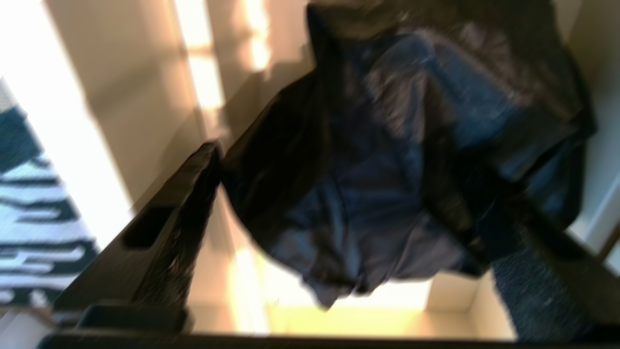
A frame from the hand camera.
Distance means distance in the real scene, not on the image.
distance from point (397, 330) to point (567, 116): 24.5 centimeters.
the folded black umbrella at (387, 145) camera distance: 11.9 centimeters.
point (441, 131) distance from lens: 10.9 centimeters.
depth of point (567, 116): 10.7 centimeters.
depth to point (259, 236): 14.8 centimeters.
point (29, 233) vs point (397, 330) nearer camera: Point (397, 330).
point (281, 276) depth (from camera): 27.7 centimeters.
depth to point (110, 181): 9.0 centimeters.
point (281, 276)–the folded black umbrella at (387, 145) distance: 19.5 centimeters.
